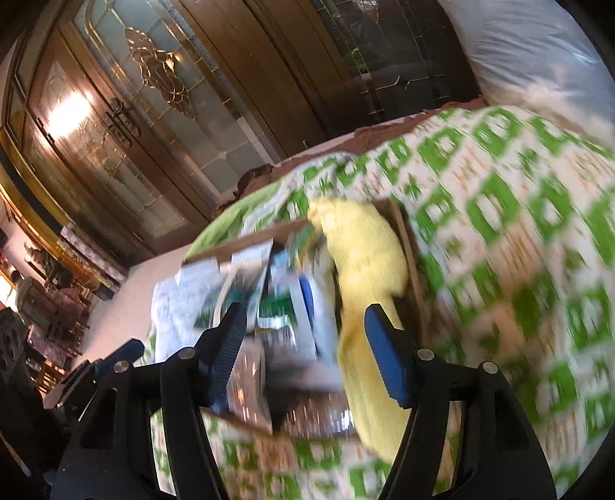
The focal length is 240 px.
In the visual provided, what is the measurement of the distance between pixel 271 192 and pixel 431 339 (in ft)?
0.784

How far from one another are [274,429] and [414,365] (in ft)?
0.509

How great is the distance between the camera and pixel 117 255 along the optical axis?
194.8cm

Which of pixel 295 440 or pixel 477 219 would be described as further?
pixel 295 440

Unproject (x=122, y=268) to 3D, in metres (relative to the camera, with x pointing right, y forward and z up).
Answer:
(-1.900, 1.951, -0.175)

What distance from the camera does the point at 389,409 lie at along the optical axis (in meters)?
0.115

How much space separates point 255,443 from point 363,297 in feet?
0.626

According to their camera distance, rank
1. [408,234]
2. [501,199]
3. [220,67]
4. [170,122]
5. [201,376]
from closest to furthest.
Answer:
[201,376] < [501,199] < [408,234] < [220,67] < [170,122]

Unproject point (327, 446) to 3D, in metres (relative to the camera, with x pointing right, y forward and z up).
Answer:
(0.021, 0.158, -0.172)

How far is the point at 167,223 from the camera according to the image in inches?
57.07

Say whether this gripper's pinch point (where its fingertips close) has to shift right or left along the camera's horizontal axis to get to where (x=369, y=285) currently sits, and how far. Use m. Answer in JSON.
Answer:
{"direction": "right", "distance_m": 0.046}

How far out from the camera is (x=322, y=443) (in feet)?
0.531

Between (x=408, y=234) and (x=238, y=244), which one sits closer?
(x=408, y=234)

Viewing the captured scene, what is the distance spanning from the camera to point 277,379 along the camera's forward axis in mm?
175

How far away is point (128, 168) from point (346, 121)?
1252 millimetres

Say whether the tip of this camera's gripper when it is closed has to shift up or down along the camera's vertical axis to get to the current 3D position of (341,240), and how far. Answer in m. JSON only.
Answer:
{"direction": "up", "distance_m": 0.045}

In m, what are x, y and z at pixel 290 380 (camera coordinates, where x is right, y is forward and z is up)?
(-0.010, 0.171, -0.103)

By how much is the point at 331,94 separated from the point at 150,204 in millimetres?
1292

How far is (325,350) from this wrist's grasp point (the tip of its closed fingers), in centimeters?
5.3

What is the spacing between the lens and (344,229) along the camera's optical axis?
0.180m

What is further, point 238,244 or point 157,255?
point 157,255

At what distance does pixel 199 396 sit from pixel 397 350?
0.070m

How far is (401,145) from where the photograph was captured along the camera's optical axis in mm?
203

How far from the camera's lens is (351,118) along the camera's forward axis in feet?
2.611

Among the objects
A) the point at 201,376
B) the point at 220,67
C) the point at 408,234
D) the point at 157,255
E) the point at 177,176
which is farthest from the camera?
the point at 157,255

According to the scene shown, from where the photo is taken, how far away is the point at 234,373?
19.6 centimetres

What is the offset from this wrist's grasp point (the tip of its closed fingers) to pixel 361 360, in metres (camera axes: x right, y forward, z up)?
(0.038, 0.018, -0.038)
